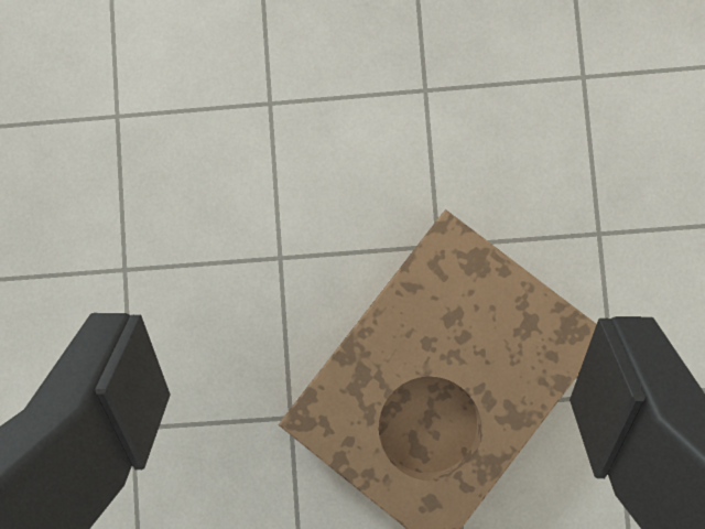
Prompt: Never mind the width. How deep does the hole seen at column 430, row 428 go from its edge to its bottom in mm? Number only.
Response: 6

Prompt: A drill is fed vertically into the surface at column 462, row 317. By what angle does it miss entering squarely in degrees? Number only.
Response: 0

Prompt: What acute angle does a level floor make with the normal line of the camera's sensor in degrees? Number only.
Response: 86

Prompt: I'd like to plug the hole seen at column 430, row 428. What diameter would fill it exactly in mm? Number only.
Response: 24

